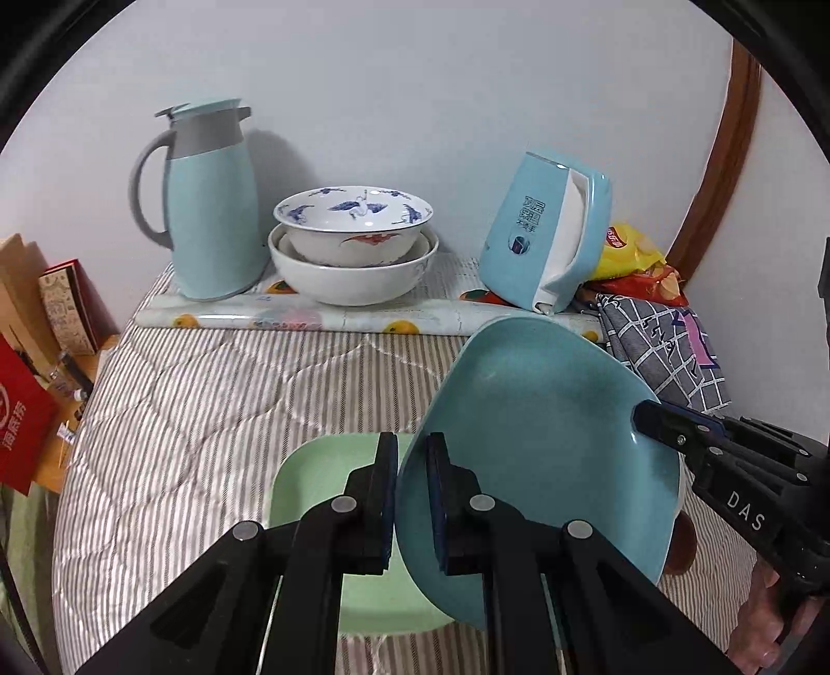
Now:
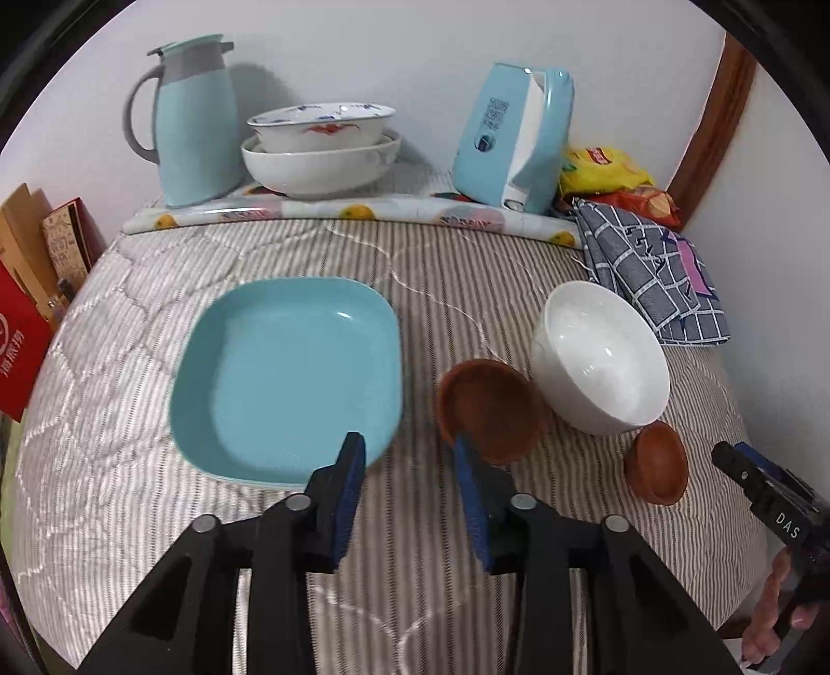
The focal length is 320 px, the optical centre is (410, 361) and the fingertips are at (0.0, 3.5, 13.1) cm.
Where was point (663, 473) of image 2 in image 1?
[675, 549]
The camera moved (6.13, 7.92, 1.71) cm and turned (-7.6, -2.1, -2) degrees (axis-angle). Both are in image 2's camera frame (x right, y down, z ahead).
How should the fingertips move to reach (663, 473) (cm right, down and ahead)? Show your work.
Match in image 1: (675, 549)
Lens distortion: too large to triangulate
Depth ~ 19.3 cm
Right of the camera ~ 21.3 cm
Down from the camera ~ 9.4 cm
From the fingertips = (right, down, depth) - fingertips = (21.3, 9.4, 19.3) - (0.0, 3.5, 13.1) = (21.3, 5.9, 6.2) cm
Between the fingers? no
